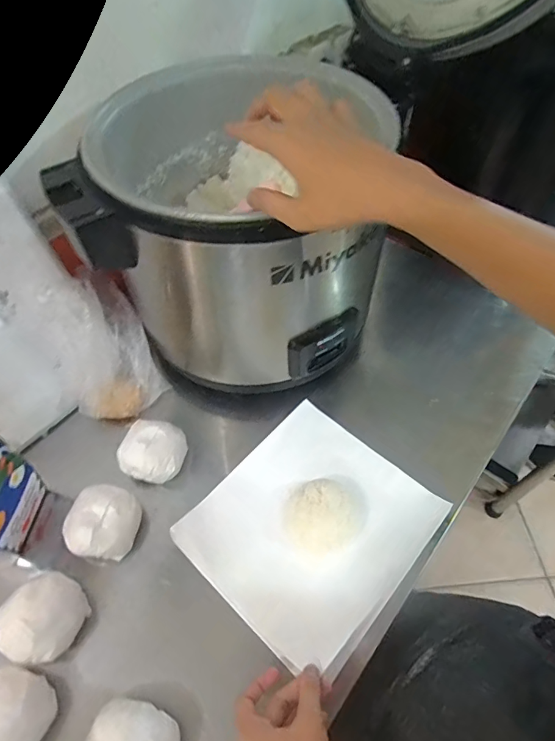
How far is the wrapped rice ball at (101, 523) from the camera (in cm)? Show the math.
Opposite edges: (62, 524), (141, 524)
Actual size ≈ 9.9 cm
Size in pixels = 141 - 62 = 79 px
Focal length ≈ 430 px
Depth = focal length * actual size / size in pixels = 430 * 9.9 / 79 = 53.9 cm
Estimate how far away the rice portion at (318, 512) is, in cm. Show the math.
Opposite edges: (282, 517), (363, 517)
Actual size ≈ 10.2 cm
Size in pixels = 363 - 282 = 81 px
Depth = focal length * actual size / size in pixels = 430 * 10.2 / 81 = 54.1 cm
